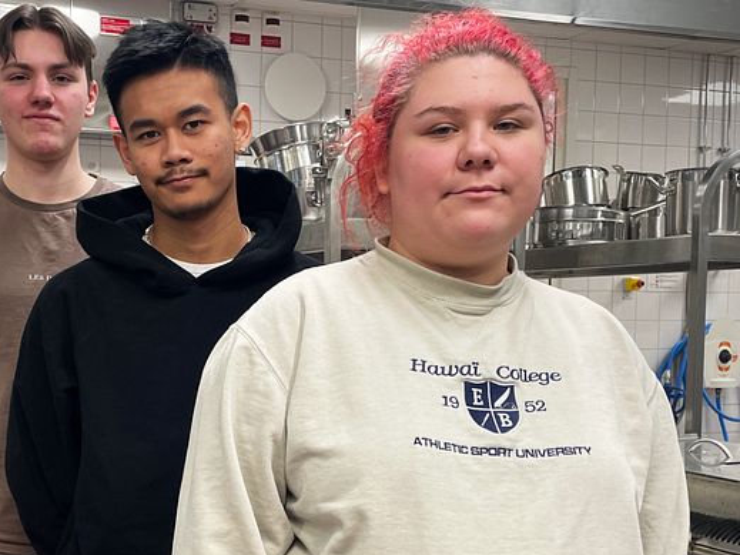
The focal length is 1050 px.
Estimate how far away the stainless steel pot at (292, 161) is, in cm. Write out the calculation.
Opposite edges: (306, 121), (306, 218)
Real size: about 25.5 cm
Size in the image = 218 - 121 = 97 px
Depth = focal length * real size / size in the image = 1050 * 25.5 / 97 = 276.0 cm
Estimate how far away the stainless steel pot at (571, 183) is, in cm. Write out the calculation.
Opposite edges: (542, 187), (608, 186)
Real size: about 20.4 cm
Size in the image = sqrt((608 - 542)^2 + (187 - 186)^2) = 66 px
Depth = focal length * real size / size in the image = 1050 * 20.4 / 66 = 324.5 cm
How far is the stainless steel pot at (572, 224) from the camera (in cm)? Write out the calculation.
Opposite edges: (530, 228), (627, 223)
Real size: about 29.6 cm
Size in the image = sqrt((627 - 530)^2 + (228 - 223)^2) = 97 px
Depth = focal length * real size / size in the image = 1050 * 29.6 / 97 = 320.4 cm
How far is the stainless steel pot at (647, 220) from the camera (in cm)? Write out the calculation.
Opposite edges: (657, 201), (657, 239)
Real size: about 11.5 cm
Size in the image = 239 - 201 = 38 px
Depth = focal length * real size / size in the image = 1050 * 11.5 / 38 = 317.8 cm
